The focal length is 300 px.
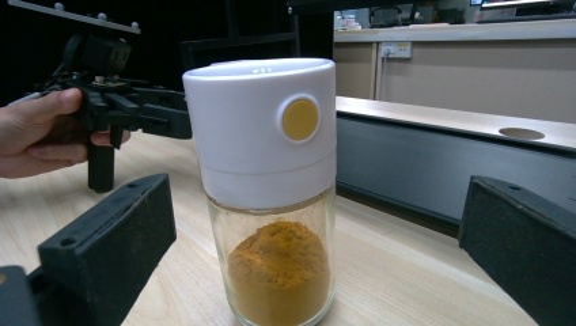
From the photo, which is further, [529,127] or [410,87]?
[410,87]

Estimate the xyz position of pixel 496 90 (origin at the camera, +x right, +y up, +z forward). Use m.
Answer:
(0.982, 0.341, 1.377)

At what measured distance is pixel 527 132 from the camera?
1.431 feet

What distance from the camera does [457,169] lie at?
0.34 meters

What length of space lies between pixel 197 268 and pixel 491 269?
0.20 metres

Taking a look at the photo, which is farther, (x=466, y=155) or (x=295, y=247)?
(x=466, y=155)

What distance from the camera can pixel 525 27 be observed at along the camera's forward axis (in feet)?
4.03

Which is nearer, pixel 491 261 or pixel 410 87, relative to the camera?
pixel 491 261

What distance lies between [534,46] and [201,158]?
1.63 m

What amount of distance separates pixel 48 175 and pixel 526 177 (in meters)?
0.59

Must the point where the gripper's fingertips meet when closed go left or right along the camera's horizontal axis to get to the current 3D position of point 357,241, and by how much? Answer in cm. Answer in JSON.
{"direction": "right", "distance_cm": 4.9}

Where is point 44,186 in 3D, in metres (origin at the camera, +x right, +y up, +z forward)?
(-0.310, -0.030, 0.374)

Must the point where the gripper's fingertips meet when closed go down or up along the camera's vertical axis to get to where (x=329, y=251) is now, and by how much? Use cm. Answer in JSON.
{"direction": "down", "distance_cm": 4.2}

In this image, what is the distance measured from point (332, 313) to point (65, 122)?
0.33m

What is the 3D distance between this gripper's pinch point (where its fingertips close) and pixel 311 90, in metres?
0.03

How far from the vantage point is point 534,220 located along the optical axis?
2.70 inches

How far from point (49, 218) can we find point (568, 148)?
1.966 ft

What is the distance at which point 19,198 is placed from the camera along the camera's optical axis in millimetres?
348

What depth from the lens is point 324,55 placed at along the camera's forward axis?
159.3 centimetres

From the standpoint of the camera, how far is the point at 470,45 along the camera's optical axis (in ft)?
4.50

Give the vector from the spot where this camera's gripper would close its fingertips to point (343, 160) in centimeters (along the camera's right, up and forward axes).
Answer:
(6.2, 0.9, 26.3)

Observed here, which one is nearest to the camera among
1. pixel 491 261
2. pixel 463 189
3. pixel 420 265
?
pixel 491 261

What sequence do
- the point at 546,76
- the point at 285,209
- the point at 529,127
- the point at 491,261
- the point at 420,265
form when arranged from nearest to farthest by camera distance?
the point at 491,261
the point at 285,209
the point at 420,265
the point at 529,127
the point at 546,76

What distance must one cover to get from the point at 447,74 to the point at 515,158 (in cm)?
131.8

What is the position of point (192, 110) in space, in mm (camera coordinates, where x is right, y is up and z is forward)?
(-39, 22, 122)

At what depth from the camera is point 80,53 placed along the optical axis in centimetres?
31.8

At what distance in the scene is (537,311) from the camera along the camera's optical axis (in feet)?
0.23
